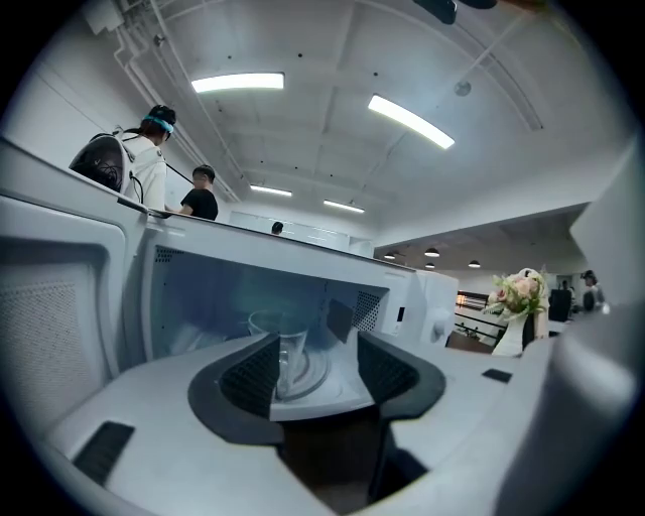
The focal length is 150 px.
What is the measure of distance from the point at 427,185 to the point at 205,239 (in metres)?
4.655

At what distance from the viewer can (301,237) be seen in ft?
17.325

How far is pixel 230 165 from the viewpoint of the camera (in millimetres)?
3735

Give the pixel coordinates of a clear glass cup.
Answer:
[284,351]

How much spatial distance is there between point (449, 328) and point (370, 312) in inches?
5.12

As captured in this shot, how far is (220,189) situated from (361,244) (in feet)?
17.033

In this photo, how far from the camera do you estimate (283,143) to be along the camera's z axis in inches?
127.74

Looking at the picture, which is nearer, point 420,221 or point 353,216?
point 420,221

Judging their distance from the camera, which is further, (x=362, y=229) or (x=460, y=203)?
(x=362, y=229)

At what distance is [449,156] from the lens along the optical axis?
89.72 inches

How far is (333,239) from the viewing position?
5501 mm

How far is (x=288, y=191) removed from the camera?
4149mm

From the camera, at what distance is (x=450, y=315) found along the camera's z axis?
0.602ft

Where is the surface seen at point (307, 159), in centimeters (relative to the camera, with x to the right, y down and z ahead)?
(-40.2, -276.7, 382.5)

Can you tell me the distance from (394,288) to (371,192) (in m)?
5.314

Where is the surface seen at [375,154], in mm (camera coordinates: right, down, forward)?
(1288, -2515, 3168)

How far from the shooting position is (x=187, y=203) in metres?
1.048

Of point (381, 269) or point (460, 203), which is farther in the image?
point (460, 203)
